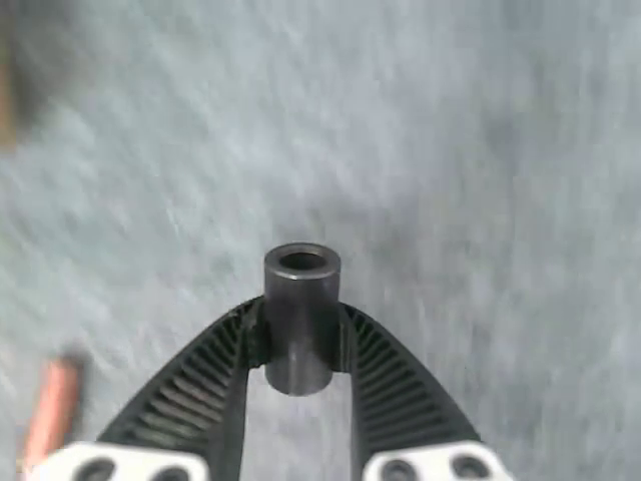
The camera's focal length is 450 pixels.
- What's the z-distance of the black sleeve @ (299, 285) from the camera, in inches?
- Approx. 4.2 inches
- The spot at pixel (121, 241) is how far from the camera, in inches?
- Approx. 6.7 inches
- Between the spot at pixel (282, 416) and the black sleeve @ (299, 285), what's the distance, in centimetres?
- Approx. 8.4 centimetres
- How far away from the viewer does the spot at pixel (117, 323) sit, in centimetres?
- Approx. 17.3 centimetres
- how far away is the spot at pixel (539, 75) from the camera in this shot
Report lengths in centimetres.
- Approx. 18.3 centimetres
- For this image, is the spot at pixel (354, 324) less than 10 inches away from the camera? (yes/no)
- Yes
